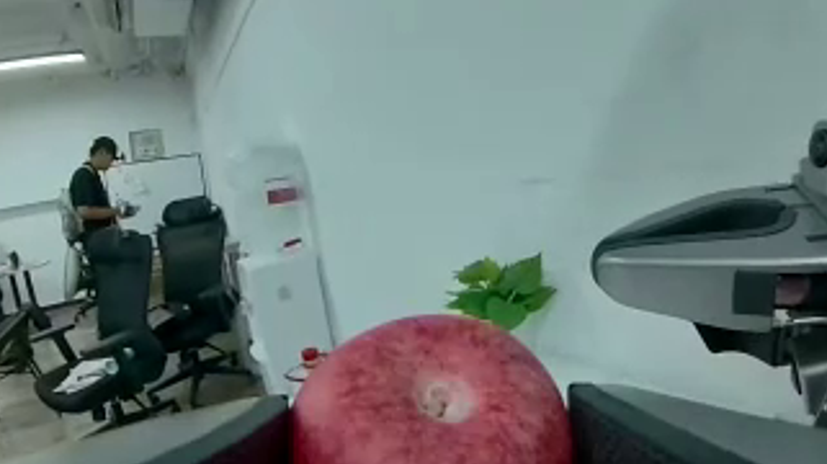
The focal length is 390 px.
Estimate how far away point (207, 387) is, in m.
2.006
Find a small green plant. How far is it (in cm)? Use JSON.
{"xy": [516, 300], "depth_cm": 60.1}
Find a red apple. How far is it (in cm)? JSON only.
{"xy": [431, 439], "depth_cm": 6.7}
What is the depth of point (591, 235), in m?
0.565
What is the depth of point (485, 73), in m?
0.691
